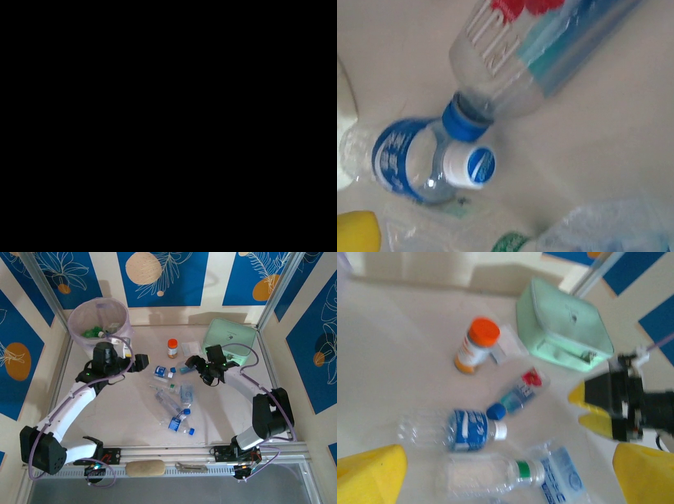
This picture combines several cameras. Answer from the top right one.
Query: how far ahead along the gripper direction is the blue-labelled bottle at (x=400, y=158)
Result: ~11.0 centimetres.
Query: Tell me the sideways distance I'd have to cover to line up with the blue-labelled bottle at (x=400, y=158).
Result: 9.2 centimetres to the left.
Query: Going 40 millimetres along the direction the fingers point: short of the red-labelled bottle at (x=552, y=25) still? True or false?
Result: True.
